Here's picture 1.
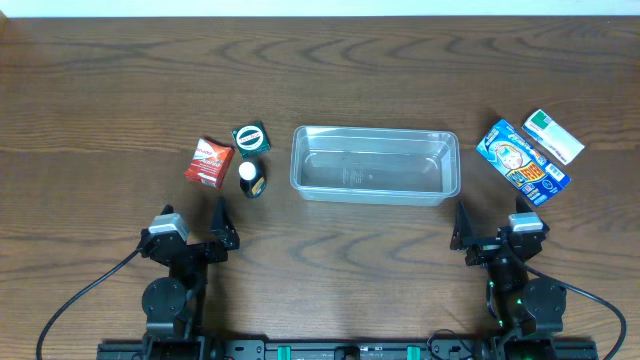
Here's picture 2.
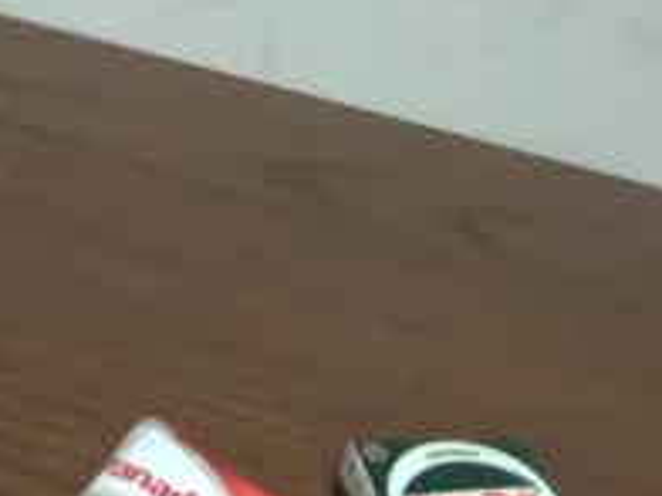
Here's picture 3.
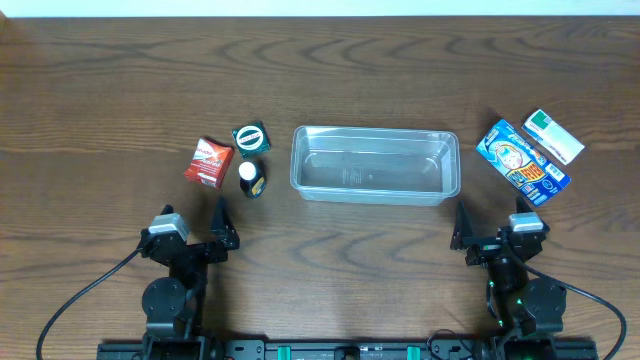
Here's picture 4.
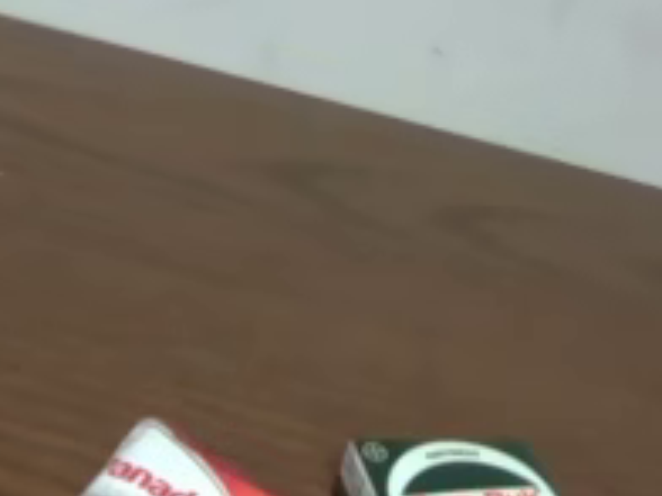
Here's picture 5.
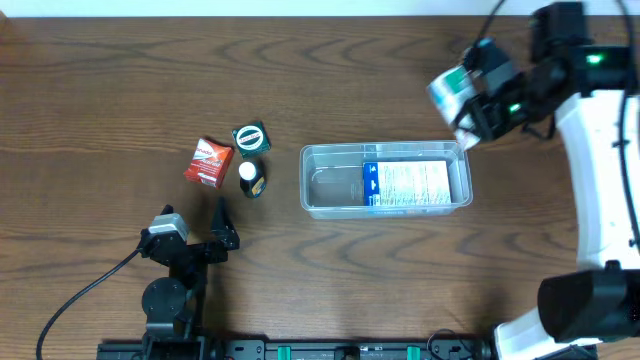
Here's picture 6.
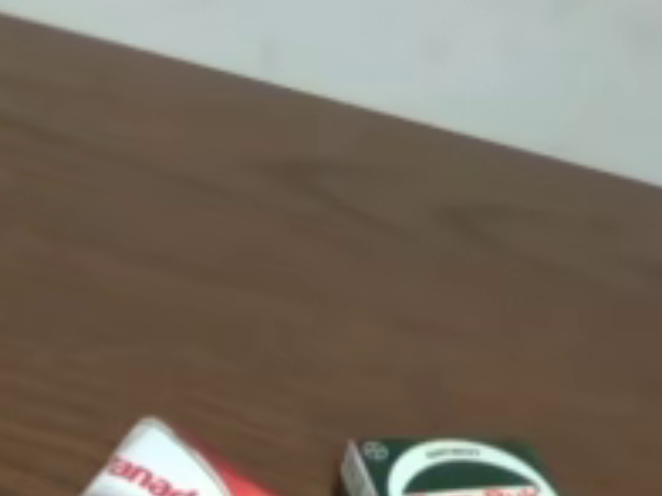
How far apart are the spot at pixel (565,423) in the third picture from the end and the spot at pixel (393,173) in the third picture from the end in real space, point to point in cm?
Just about 19.5 centimeters.
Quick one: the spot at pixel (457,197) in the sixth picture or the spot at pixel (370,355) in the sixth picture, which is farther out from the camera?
I think the spot at pixel (457,197) in the sixth picture.
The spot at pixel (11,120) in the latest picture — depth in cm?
53.4 centimeters, roughly.
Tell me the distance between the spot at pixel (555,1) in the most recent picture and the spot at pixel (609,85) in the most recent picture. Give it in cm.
I get 5.9 centimeters.
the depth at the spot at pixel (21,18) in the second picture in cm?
The spot at pixel (21,18) in the second picture sits about 64.0 centimeters away.
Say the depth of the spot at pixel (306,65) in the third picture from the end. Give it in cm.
Roughly 63.5 centimeters from the viewpoint.
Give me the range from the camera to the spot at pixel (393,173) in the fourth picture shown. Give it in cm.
Around 58.1 centimeters.
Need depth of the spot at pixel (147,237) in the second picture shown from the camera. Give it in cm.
47.5 centimeters or so.
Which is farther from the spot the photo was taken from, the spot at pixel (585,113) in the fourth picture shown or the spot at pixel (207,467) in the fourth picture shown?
It's the spot at pixel (585,113) in the fourth picture shown.
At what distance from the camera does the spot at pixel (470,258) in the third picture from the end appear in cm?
Maybe 52.5 centimeters.
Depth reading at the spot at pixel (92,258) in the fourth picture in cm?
That's 45.3 centimeters.
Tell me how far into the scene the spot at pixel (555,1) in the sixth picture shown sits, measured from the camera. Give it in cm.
About 60.1 centimeters from the camera.
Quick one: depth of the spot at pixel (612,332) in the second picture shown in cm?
Looks like 49.7 centimeters.
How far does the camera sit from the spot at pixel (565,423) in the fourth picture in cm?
43.0 centimeters, roughly.
